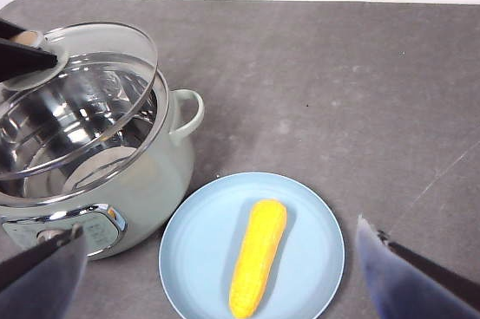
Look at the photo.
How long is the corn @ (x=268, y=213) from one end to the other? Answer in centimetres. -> around 13.0 cm
